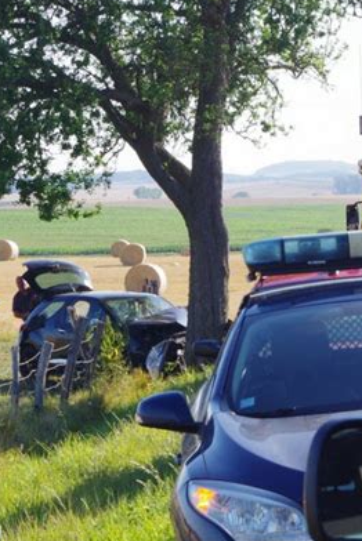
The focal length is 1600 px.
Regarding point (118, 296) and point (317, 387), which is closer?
point (317, 387)

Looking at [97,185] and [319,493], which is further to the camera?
[97,185]

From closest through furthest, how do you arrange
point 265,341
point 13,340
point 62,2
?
1. point 265,341
2. point 62,2
3. point 13,340

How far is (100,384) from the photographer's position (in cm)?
1803

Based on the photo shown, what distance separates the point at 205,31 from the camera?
821 inches

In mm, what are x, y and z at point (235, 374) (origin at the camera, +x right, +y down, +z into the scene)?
(234, 447, 6860)

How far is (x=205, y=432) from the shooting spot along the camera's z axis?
638cm

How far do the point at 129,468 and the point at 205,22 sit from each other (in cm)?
1127

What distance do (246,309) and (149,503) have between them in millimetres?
1907

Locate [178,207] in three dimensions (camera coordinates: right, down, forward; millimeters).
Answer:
(-30, -912, 23243)

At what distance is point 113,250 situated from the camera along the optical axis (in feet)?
213

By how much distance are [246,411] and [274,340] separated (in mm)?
588

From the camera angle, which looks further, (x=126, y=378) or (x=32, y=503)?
(x=126, y=378)

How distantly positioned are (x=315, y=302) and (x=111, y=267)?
214 feet

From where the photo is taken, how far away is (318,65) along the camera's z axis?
23.7 metres

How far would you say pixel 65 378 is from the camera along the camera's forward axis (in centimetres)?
1842

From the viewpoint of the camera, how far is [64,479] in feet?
37.1

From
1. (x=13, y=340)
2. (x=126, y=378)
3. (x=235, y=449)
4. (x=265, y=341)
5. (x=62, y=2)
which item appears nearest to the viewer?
(x=235, y=449)

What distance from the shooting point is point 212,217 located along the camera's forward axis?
888 inches

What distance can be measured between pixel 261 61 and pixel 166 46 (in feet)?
5.66

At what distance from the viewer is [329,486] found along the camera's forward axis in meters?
2.27

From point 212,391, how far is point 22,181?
14801mm

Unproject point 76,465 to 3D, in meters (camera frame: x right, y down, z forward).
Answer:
(-0.77, 1.44, 11.83)
